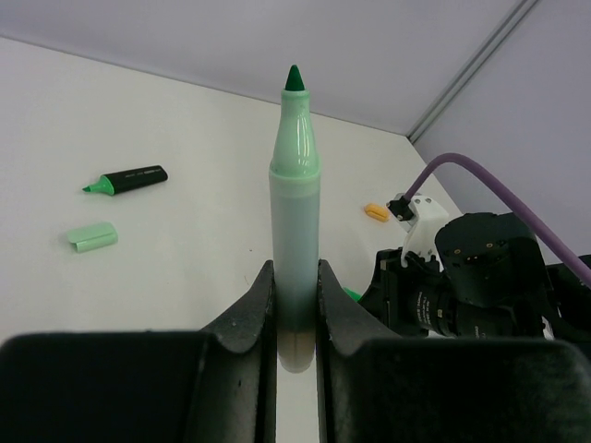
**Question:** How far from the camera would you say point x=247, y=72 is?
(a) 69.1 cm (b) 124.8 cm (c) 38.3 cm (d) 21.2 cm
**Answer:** a

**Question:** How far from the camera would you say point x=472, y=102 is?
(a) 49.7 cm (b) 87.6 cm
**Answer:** b

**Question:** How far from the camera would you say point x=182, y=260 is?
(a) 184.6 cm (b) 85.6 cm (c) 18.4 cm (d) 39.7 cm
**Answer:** d

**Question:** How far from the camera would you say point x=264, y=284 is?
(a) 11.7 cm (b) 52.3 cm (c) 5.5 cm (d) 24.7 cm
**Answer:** a

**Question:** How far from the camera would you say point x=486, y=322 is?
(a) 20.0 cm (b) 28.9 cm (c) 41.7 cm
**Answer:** b

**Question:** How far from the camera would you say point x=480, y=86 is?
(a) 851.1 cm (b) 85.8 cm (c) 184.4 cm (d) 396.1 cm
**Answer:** b

